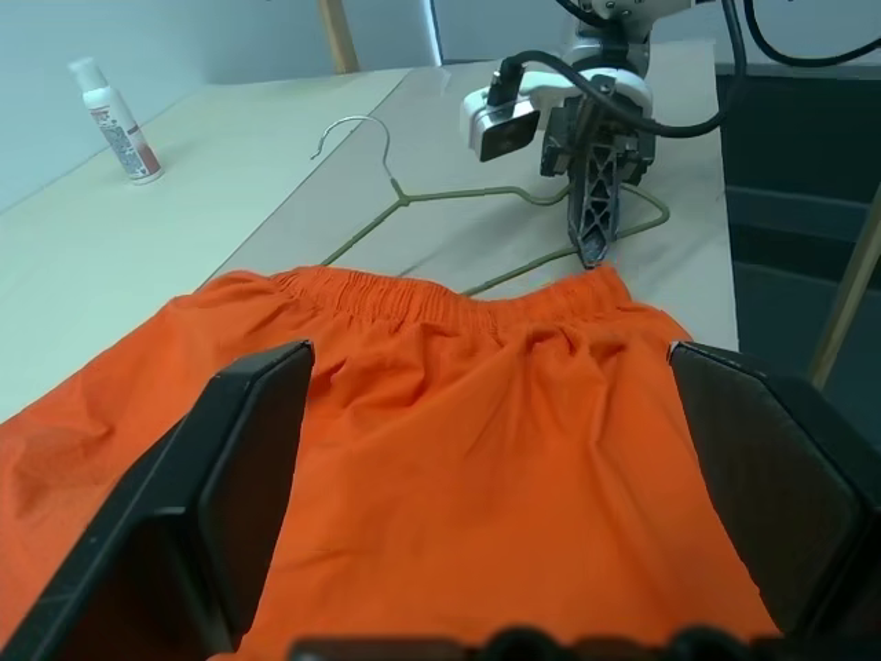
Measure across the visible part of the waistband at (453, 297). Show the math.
True span ≈ 20.9 cm
Edges: (295, 297), (629, 299)
Span in the image = √((629 − 295)² + (299 − 297)²) = 334 px
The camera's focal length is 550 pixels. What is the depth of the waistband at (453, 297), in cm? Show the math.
Distance = focal length × true span / span in the image = 550 × 20.9 / 334 = 34.4 cm
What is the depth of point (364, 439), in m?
0.267
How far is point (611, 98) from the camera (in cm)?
31.4
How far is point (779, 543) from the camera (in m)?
0.073
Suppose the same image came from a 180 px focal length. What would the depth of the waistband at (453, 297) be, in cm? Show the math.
Distance = focal length × true span / span in the image = 180 × 20.9 / 334 = 11.3 cm
